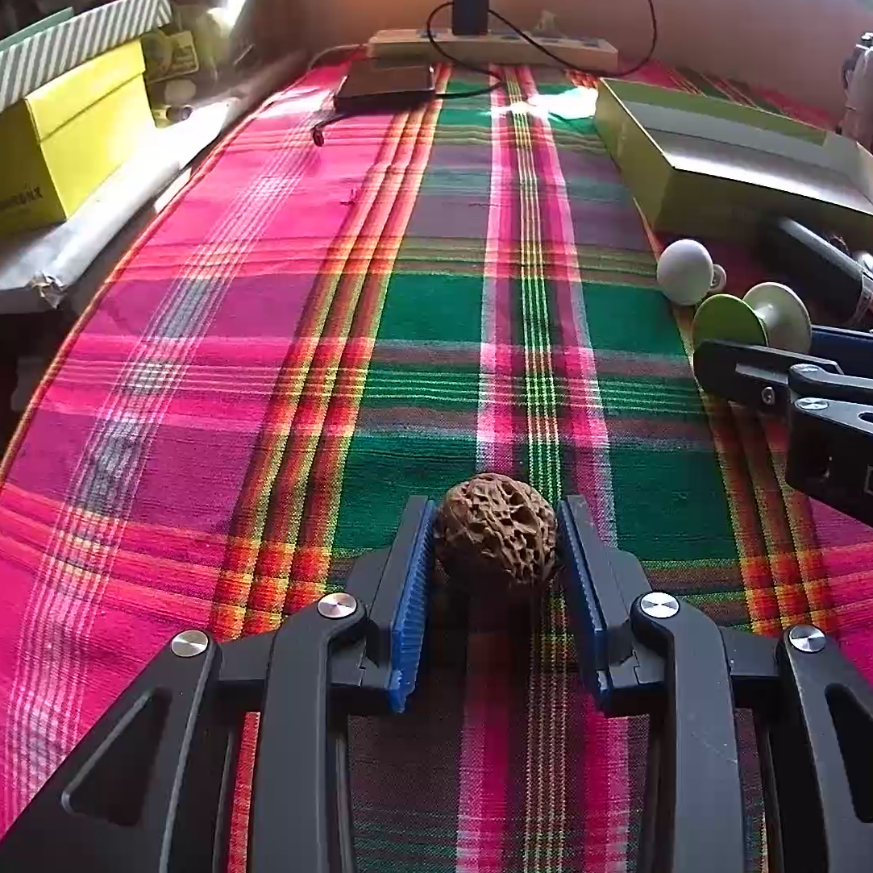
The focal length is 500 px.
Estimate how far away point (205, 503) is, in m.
0.124
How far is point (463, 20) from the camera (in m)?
0.406
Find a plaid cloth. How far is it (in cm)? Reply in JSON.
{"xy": [416, 304], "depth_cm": 18.0}
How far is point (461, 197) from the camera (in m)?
0.232
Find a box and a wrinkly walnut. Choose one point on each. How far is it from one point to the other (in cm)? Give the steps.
Box: at (725, 147), depth: about 31.0 cm
Wrinkly walnut: at (496, 529), depth: about 10.1 cm
Offset across the image: about 26.8 cm
Depth offset = 31.0 - 10.1 = 20.9 cm
Total distance = sqrt(offset across the image^2 + depth offset^2) = sqrt(26.8^2 + 20.9^2) = 34.0 cm
